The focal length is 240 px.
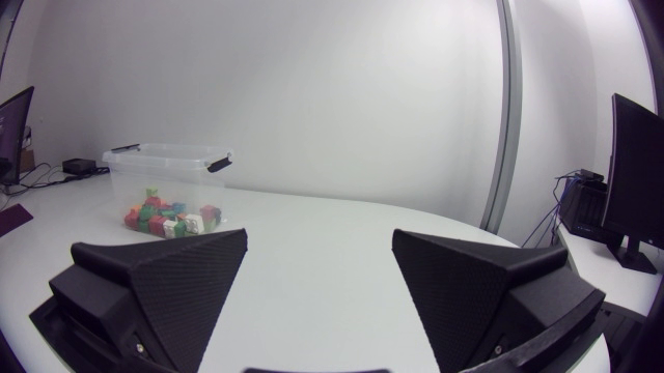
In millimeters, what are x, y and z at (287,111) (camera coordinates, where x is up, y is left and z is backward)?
(210, 115, -759)

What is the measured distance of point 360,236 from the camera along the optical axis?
534mm

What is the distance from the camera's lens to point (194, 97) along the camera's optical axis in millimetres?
744

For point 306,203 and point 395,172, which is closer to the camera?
point 306,203

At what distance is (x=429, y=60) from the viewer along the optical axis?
713 millimetres

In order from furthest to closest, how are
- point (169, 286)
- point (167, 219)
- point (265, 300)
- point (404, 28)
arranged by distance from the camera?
1. point (404, 28)
2. point (167, 219)
3. point (265, 300)
4. point (169, 286)

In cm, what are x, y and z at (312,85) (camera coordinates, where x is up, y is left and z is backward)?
(29.4, 3.2, -74.0)

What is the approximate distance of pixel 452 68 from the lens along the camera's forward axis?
28.21 inches

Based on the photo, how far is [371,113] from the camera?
760 millimetres

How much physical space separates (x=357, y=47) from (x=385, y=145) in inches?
13.92

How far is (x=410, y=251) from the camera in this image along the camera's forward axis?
9.4 centimetres

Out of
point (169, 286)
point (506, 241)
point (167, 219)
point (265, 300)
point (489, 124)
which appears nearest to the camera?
point (169, 286)

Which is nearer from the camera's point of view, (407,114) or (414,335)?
(414,335)

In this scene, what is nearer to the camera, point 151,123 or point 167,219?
point 167,219

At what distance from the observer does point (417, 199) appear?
2.715 ft

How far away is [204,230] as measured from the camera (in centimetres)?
43.0

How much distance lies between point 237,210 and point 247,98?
0.384 m

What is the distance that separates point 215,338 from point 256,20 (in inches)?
34.91

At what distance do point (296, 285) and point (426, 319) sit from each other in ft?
1.002

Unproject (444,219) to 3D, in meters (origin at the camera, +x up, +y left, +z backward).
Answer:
(-0.143, -0.391, -0.677)

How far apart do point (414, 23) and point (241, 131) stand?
0.738 m

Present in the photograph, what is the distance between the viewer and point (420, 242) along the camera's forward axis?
8.6 centimetres

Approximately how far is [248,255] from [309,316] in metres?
0.184
